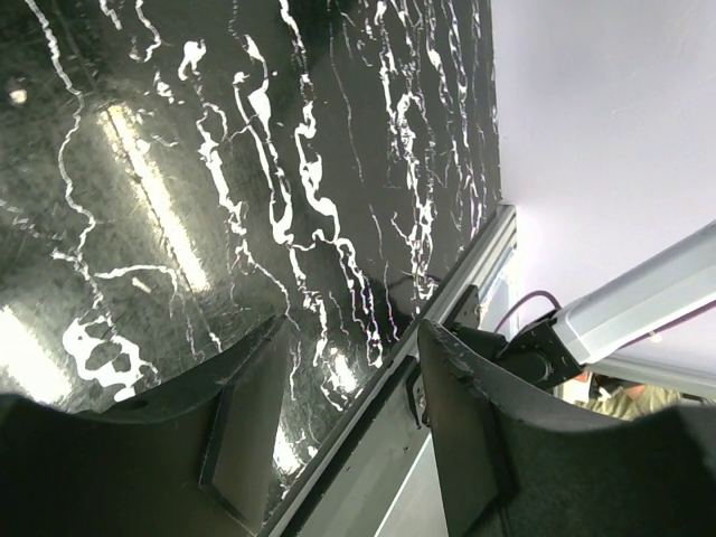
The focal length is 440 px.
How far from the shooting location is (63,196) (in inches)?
6.91

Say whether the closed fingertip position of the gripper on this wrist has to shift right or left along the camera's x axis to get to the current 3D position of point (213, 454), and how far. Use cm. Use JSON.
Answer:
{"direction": "left", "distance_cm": 2.4}

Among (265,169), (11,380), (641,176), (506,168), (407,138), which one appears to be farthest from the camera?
(506,168)

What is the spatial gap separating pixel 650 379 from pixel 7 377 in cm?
85.7

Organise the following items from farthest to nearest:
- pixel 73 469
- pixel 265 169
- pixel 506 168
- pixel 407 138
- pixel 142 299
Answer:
pixel 506 168
pixel 407 138
pixel 265 169
pixel 142 299
pixel 73 469

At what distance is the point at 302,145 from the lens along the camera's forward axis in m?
0.288

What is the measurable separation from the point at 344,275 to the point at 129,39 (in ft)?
0.684

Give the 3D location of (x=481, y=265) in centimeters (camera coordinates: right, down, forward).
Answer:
(17.2, -1.0, 61.5)

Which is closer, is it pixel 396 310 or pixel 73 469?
pixel 73 469

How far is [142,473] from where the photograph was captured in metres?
0.054

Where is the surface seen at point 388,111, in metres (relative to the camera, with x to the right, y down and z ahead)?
(0.025, -0.137, 0.370)

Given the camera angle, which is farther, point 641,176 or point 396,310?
point 641,176

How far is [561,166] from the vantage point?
65.1 cm

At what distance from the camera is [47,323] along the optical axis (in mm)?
177

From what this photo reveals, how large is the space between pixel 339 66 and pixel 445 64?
0.185 metres

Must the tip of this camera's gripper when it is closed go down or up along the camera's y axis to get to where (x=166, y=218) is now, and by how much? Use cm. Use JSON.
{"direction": "up", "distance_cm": 4.6}

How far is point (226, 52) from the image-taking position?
0.756 feet

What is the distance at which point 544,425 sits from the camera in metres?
0.062

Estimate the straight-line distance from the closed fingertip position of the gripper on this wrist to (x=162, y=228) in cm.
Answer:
12.2

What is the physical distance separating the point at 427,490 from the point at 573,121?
537 mm

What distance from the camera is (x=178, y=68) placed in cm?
20.9

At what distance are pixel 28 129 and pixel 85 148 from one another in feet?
0.067

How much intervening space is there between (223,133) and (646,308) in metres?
0.389

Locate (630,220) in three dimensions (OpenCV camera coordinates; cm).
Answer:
(40.5, -7.7, 64.6)

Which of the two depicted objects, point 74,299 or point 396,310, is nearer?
point 74,299

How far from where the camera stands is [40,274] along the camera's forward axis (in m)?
0.172

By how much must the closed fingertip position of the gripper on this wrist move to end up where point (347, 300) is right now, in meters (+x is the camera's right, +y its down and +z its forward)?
(-0.008, 0.003, 0.206)
